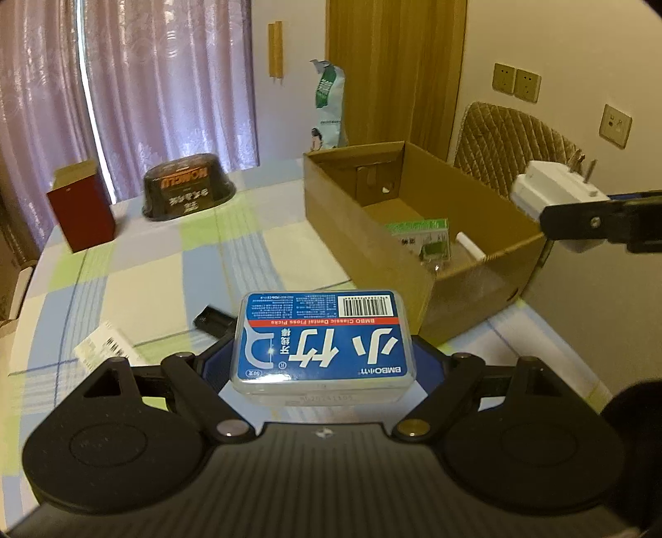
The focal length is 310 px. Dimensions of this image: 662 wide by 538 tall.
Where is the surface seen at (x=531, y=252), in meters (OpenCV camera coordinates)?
(0.257, -0.015, 0.321)

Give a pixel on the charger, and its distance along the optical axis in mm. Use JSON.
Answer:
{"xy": [555, 195], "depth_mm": 136}

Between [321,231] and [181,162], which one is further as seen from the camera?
[181,162]

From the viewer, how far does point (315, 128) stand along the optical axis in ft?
2.09

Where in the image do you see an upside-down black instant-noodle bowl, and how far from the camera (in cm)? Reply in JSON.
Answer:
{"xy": [186, 193], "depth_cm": 56.2}

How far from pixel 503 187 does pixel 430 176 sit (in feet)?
1.41

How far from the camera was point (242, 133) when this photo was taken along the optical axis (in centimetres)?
143.6

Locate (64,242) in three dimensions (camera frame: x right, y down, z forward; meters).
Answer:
(-0.578, -0.050, 0.506)

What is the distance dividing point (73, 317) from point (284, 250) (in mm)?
375

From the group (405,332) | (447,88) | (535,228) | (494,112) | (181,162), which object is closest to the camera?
(405,332)

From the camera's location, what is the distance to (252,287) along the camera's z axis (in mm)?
432

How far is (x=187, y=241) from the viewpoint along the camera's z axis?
51.1 cm

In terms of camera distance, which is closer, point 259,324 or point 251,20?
point 259,324

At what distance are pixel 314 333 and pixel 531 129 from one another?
33.78 inches

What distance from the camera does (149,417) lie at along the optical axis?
0.06 m

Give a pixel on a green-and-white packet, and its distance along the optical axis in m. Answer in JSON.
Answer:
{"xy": [430, 240], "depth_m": 0.408}

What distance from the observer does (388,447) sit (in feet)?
0.18

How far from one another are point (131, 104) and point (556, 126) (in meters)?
1.67

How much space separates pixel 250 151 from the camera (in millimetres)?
1519

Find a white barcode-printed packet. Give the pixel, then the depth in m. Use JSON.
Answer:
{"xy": [106, 346], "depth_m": 0.308}

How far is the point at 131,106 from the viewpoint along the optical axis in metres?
1.11
